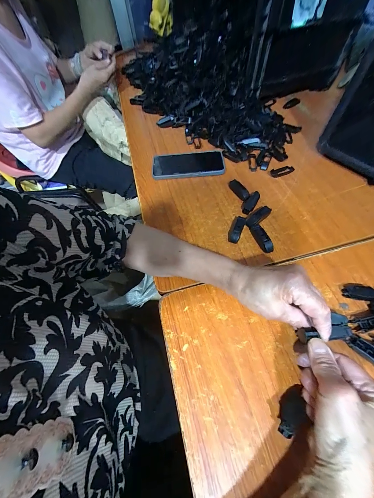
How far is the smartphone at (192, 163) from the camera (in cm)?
46.2
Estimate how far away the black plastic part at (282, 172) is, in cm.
44.1
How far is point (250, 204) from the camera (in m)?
0.392
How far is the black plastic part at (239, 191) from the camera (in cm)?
41.4
